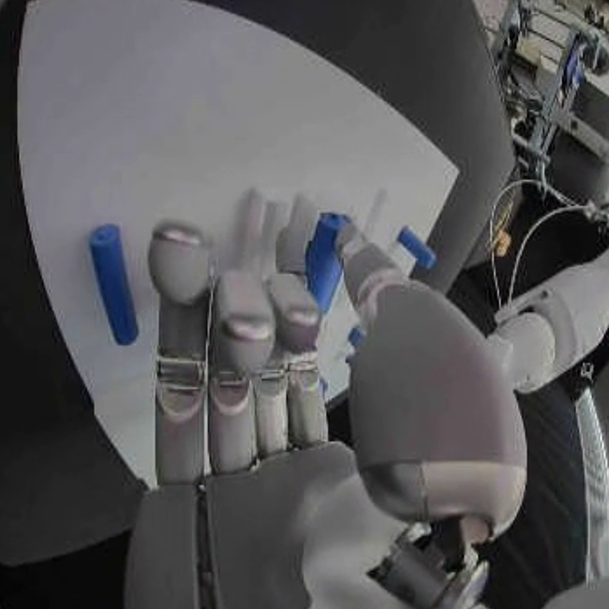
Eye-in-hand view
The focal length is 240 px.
How far do you reckon the point at (x=304, y=212) is from the point at (x=363, y=93) (centimeters)? Roughly is fine.
7 centimeters
How far away from the viewer does the point at (x=119, y=217) sit (centimeters)? Roughly is fine.
9 centimeters
the point at (x=259, y=126) further than 20 centimeters from cam
Reply YES or NO.
NO
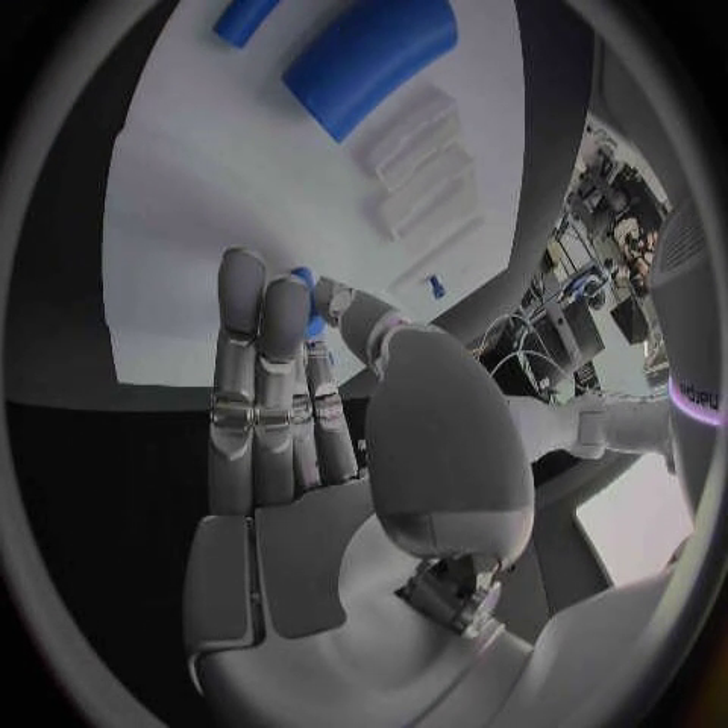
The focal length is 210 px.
How far do you reckon the point at (x=417, y=190) is from the point at (x=464, y=223) (centimeters)? Roughly is fine.
8 centimeters
How far away from the viewer does the point at (x=417, y=190) sit (centimeters)? Roughly is fine.
12 centimeters
the point at (x=304, y=263) further than 30 centimeters from cam
Reply YES or NO.
NO
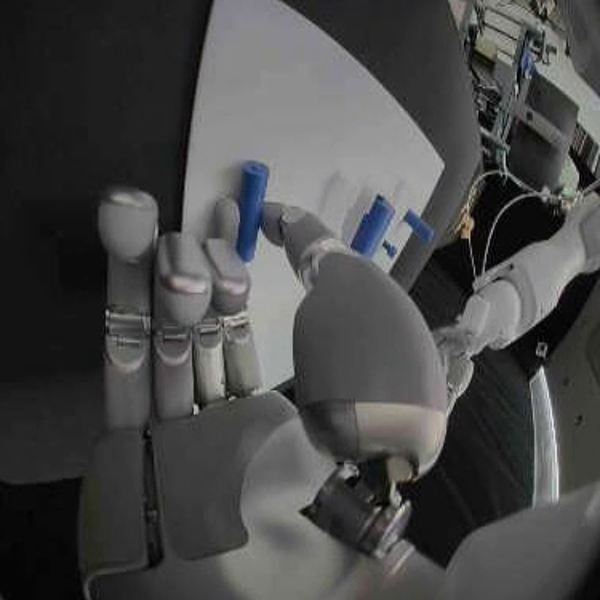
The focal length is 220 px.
How far do you reckon the point at (x=122, y=92) is from the point at (x=420, y=260) (centimeters)? Roughly is fine.
68 centimeters
How far away from the viewer does the point at (x=189, y=218) sit (centimeters)? Roughly is fine.
10 centimeters
the point at (x=122, y=92) further than 3.9 centimeters from cam
Reply YES or NO.
YES
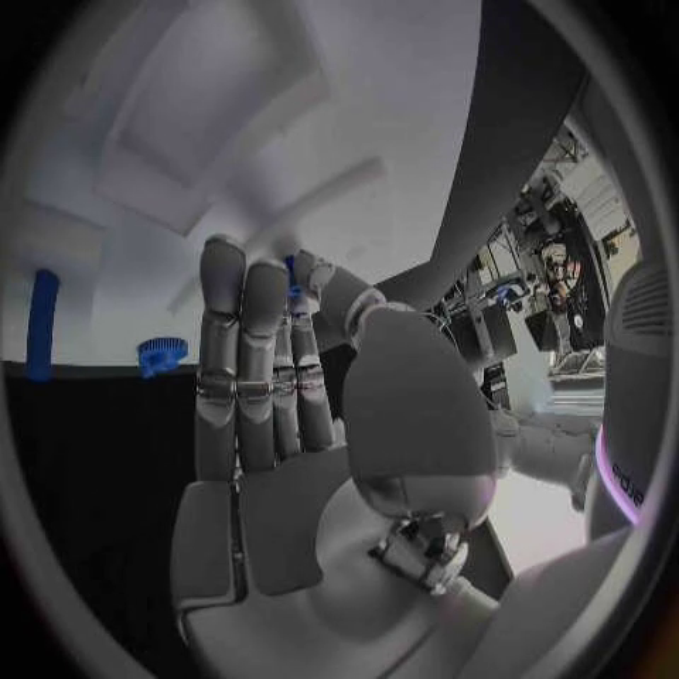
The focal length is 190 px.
How far do you reckon the point at (x=290, y=194) is from the point at (x=425, y=276) (centimeters)? Roughly is fine.
26 centimeters
How far away from the viewer does the point at (x=425, y=276) sit (centimeters)? Roughly is fine.
28 centimeters
the point at (x=290, y=194) further than 4.9 centimeters from cam
Reply YES or NO.
YES
